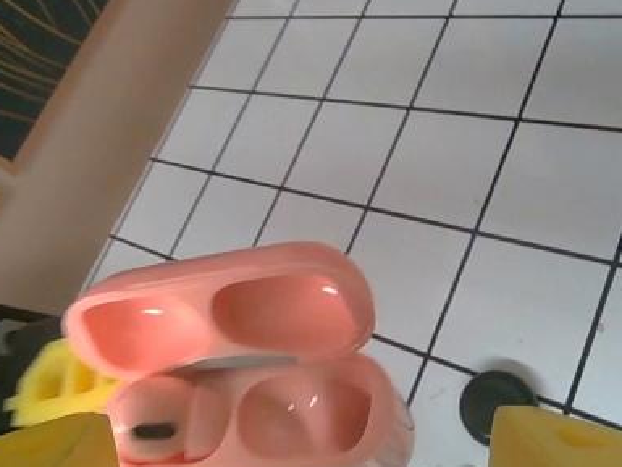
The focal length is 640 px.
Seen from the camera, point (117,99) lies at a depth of 75.7 cm.
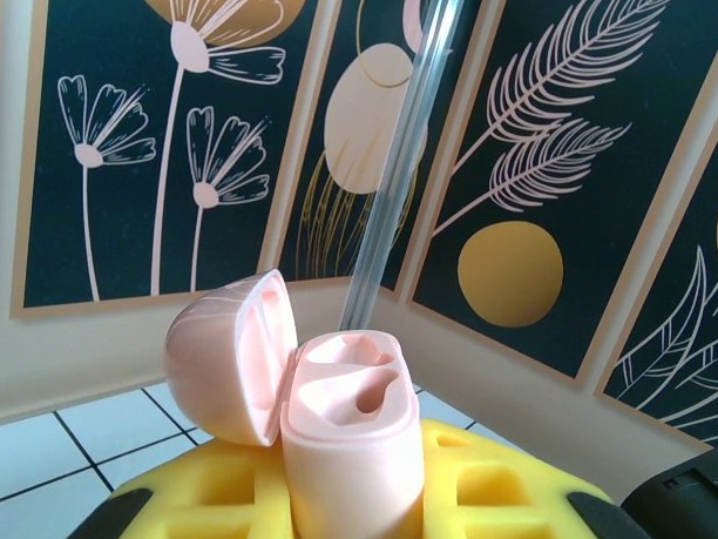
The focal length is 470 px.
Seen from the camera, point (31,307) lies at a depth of 47.5 cm.
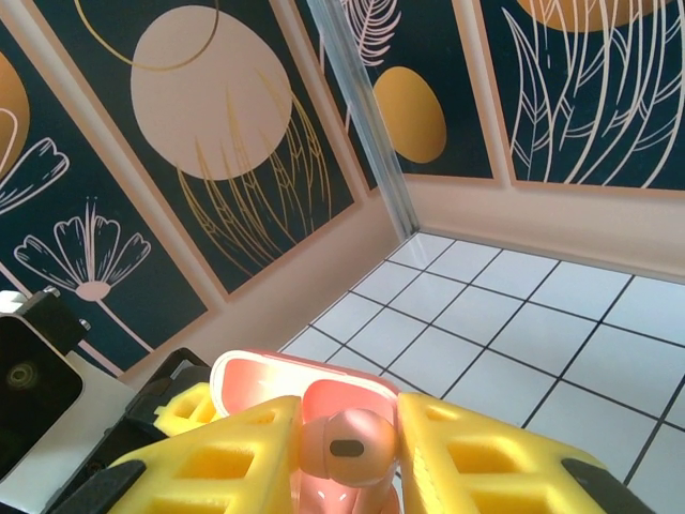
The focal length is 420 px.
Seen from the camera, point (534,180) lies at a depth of 63.8 cm.
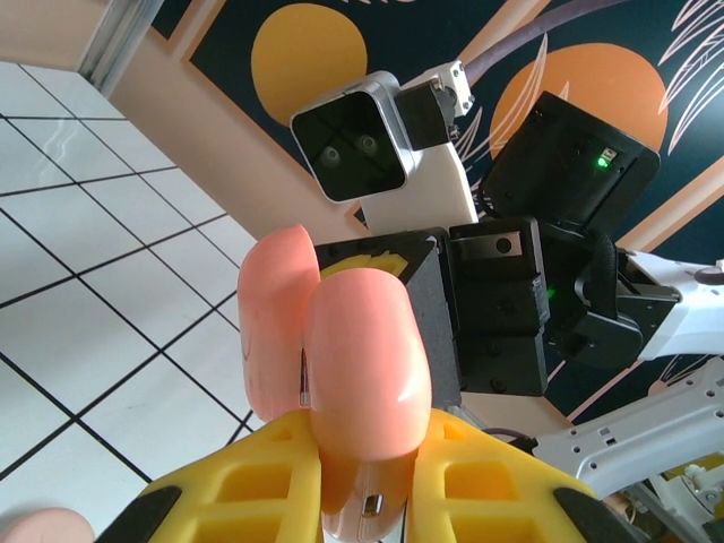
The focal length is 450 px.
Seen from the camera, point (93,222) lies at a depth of 45.7 cm.
